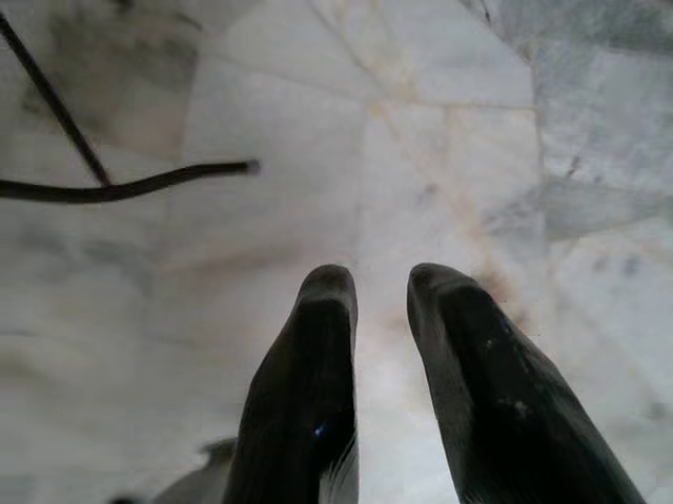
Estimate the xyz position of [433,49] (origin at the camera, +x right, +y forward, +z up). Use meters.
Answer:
(0.216, 0.874, 0.408)

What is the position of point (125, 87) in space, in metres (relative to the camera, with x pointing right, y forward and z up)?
(-0.416, 0.865, 0.324)

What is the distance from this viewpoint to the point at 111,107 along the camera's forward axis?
856mm

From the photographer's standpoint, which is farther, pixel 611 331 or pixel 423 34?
pixel 423 34

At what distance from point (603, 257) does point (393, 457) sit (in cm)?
51.3

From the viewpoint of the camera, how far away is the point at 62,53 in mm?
887

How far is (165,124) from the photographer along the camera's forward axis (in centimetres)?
84.7

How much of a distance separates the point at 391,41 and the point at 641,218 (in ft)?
1.984

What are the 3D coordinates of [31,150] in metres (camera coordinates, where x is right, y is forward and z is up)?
(-0.592, 0.843, 0.190)

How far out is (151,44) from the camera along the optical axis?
885 millimetres

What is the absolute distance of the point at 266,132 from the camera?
32.99 inches

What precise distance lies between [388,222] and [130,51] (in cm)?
64.3

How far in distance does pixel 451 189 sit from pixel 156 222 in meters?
0.560

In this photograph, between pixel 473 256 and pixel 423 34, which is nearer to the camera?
pixel 473 256

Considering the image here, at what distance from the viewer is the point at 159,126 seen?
846 mm

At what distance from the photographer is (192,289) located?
2.551 ft

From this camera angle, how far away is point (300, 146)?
0.827 metres

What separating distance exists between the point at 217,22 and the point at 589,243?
0.864m

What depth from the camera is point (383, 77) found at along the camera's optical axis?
0.854 metres

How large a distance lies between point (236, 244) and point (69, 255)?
31.7cm
